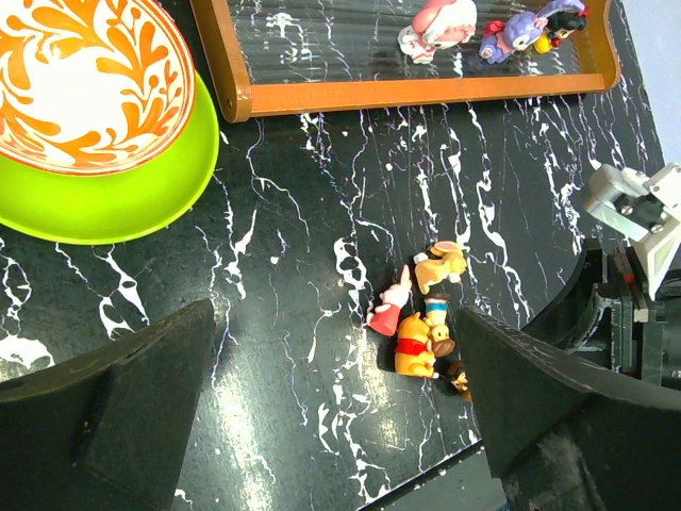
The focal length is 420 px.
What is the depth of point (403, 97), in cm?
35.3
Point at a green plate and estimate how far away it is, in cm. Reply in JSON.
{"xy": [102, 210], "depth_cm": 24.9}
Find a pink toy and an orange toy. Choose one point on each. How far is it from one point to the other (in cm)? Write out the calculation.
Pink toy: pixel (384, 318), depth ≈ 31.8 cm
Orange toy: pixel (415, 359), depth ≈ 31.9 cm
Gap in the image plane ≈ 3.9 cm
Depth gap = 31.9 - 31.8 = 0.1 cm
Straight-line distance = sqrt(gap in the image plane^2 + depth gap^2) = sqrt(3.9^2 + 0.1^2) = 3.9 cm
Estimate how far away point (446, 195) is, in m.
0.392
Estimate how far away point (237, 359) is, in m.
0.282
